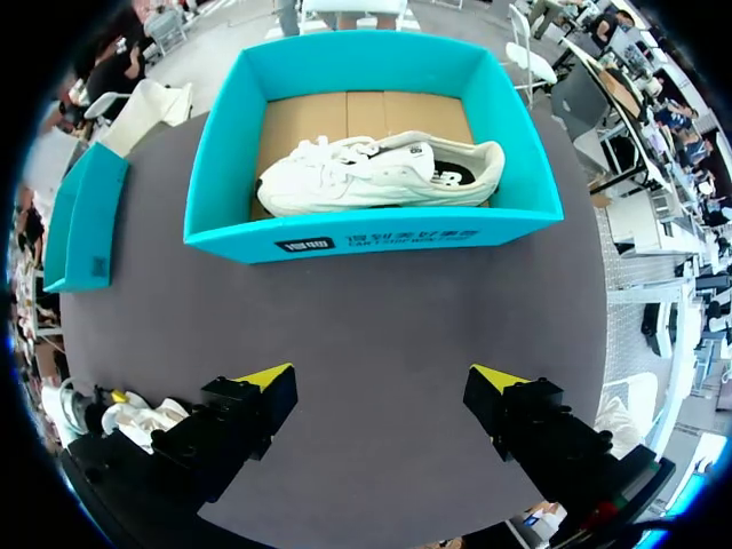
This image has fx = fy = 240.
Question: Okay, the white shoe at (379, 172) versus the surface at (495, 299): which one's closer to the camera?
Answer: The white shoe at (379, 172)

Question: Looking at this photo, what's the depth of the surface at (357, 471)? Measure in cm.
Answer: 28.9 cm

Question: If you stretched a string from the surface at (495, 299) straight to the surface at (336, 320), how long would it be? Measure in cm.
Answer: 22.7 cm

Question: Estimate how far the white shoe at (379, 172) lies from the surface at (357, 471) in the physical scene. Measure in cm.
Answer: 41.0 cm

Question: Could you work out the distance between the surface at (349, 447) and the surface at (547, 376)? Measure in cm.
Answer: 34.8 cm

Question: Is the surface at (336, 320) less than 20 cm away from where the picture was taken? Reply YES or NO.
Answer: NO

